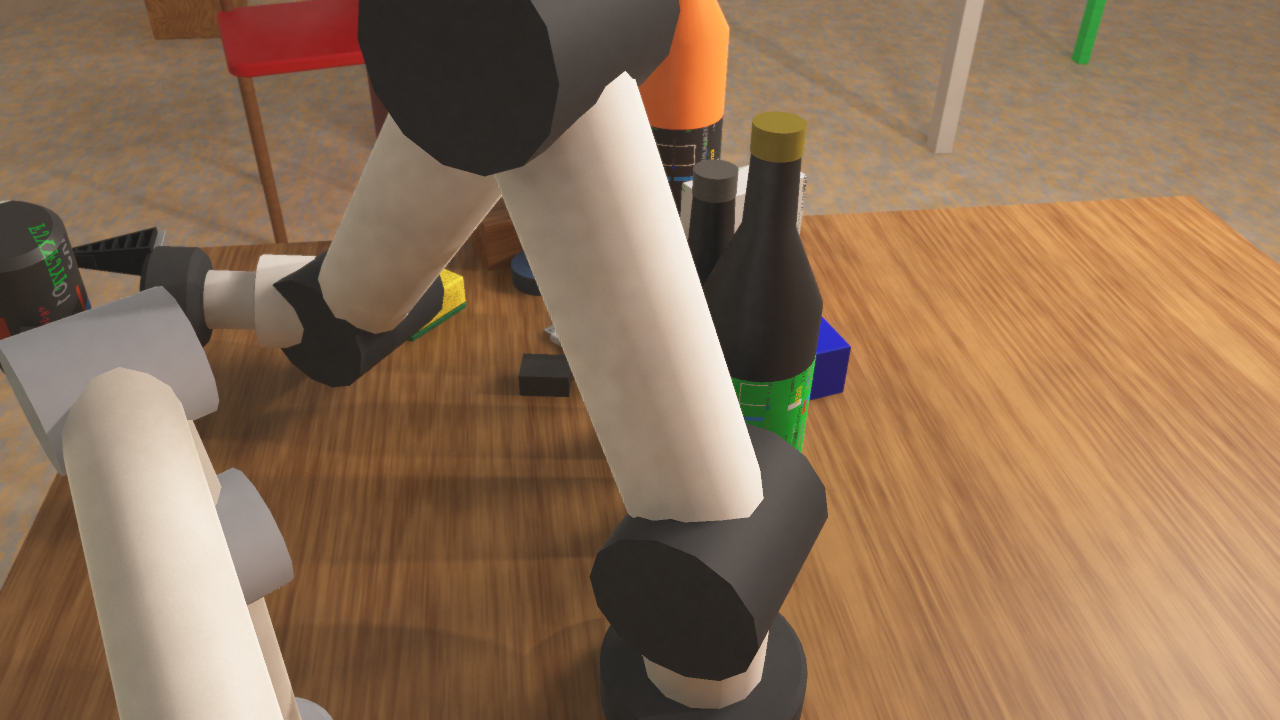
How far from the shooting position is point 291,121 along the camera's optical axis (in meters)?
3.02

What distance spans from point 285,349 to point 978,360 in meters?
0.58

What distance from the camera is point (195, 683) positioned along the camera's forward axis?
0.31 m

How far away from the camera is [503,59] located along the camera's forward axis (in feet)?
1.20

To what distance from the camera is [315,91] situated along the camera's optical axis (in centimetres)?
321.5

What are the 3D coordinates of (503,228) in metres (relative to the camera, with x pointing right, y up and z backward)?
(-0.133, 0.128, -0.973)

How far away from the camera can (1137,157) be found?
9.554ft

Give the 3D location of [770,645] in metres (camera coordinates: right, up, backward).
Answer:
(0.077, -0.169, -0.591)

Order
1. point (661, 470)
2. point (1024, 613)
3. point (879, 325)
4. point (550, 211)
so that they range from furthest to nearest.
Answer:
point (879, 325) → point (1024, 613) → point (661, 470) → point (550, 211)

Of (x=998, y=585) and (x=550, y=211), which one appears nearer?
(x=550, y=211)

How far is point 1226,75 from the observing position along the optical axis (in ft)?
11.39

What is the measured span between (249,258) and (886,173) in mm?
2136

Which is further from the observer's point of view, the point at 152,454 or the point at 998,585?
the point at 998,585

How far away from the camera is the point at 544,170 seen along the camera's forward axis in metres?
0.41

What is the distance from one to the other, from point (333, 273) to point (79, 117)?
2.86m

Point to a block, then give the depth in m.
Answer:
(545, 375), 0.823 m

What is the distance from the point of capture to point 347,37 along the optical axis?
2.27 m

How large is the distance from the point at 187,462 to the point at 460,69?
18.0cm
